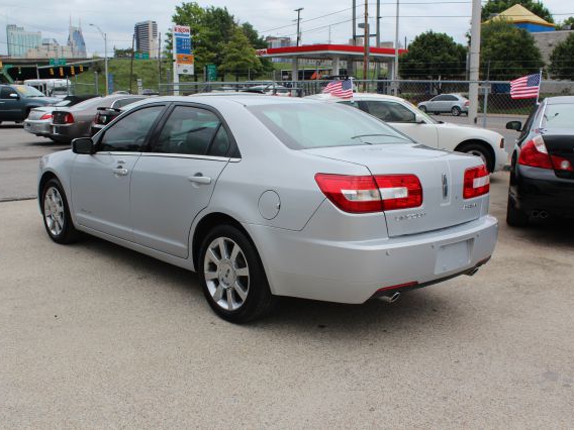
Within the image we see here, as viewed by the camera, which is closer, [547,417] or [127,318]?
[547,417]

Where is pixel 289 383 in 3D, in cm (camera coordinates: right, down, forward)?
(1, 95, 342)

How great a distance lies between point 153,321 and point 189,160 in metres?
1.22

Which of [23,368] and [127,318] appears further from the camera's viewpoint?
[127,318]

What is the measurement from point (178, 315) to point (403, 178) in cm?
194

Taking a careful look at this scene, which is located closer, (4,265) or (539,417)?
(539,417)

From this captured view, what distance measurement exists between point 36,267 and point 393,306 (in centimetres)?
329

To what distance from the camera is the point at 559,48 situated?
46.5 m

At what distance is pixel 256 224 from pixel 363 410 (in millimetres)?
1385

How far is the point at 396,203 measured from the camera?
373cm

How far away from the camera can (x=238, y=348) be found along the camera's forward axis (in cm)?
387

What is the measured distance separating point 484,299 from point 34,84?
60.0 metres

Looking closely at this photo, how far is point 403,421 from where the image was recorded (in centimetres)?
303

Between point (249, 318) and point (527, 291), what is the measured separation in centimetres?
246

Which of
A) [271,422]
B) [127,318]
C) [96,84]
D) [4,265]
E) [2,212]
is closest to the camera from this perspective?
[271,422]

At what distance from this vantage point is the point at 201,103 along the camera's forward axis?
4.75 meters

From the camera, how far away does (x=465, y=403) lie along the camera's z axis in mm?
3214

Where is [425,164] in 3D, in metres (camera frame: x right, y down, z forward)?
(0.90, -0.33, 3.94)

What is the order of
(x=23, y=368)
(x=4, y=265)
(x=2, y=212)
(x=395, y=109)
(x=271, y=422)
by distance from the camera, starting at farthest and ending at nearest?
1. (x=395, y=109)
2. (x=2, y=212)
3. (x=4, y=265)
4. (x=23, y=368)
5. (x=271, y=422)

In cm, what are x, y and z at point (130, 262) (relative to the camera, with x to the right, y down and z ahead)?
(-151, 46, 584)

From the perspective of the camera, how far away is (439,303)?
4.79m

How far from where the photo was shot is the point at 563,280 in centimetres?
542

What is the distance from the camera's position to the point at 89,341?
3.95 m
